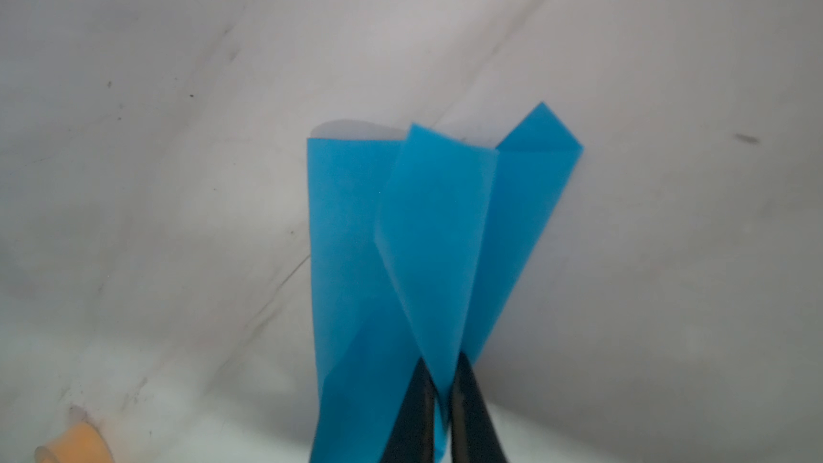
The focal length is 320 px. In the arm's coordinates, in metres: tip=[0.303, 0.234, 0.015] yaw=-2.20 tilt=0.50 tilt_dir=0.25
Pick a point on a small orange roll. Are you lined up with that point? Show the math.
Small orange roll: at (74, 460)
Going straight down, the gripper lands at: (441, 363)
Gap right in the picture ≈ -0.231 m
Gap up in the picture ≈ -0.115 m
Picture right, in the arm's axes = (cos(yaw), sin(yaw)) = (cos(-2.20), sin(-2.20)) = (-0.589, -0.808)
Picture up, in the arm's axes = (-sin(yaw), cos(yaw)) = (0.808, -0.589)
Move = gap right × picture right + gap up × picture up = -0.231 × (-0.589, -0.808) + (-0.115) × (0.808, -0.589) = (0.043, 0.254) m
New position = tip + move = (0.303, 0.234) + (0.043, 0.254) = (0.346, 0.488) m
Distance to move = √(0.043² + 0.254²) = 0.258 m
Lined up (within 0.02 m)? 0.258 ≥ 0.02, so no
